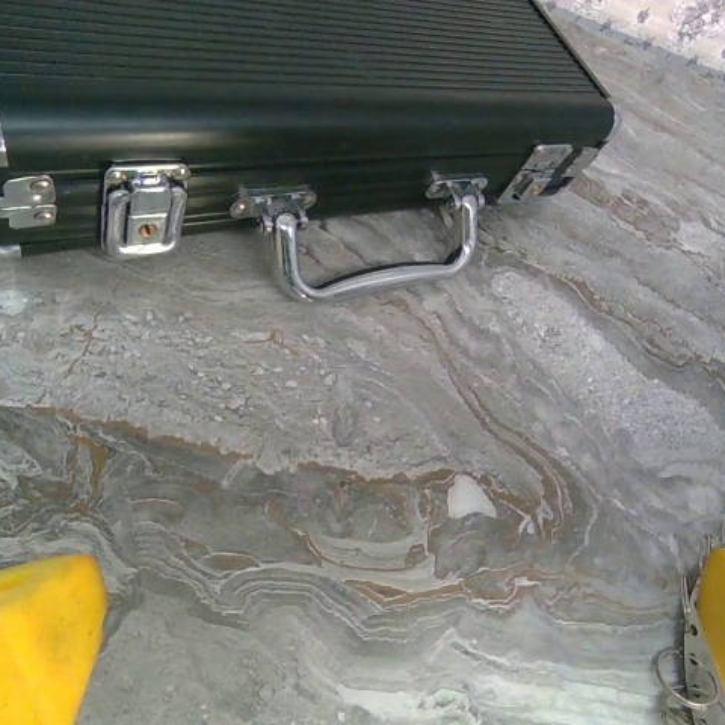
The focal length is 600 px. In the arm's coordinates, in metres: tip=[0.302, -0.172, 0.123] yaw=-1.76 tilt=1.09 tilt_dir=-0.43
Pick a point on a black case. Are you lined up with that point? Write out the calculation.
Black case: at (277, 106)
Going straight down, the gripper lands at: (246, 663)
Error right in the picture ≈ -0.028 m (measured in the arm's xy plane; from this camera angle, the point appears right of the landing spot)
Error up in the picture ≈ 0.164 m
Picture right, in the arm's axes = (cos(yaw), sin(yaw)) = (cos(-1.76), sin(-1.76)) = (-0.188, -0.982)
Picture up, in the arm's axes = (-sin(yaw), cos(yaw)) = (0.982, -0.188)
Move = error right · picture right + error up · picture up = -0.028 · (-0.188, -0.982) + 0.164 · (0.982, -0.188) = (0.166, -0.003) m
Goal = tip + move = (0.302, -0.172) + (0.166, -0.003) = (0.468, -0.175) m
Length of the move = √(0.166² + (-0.003)²) = 0.166 m
Lined up (within 0.02 m)? 0.166 ≥ 0.02, so no
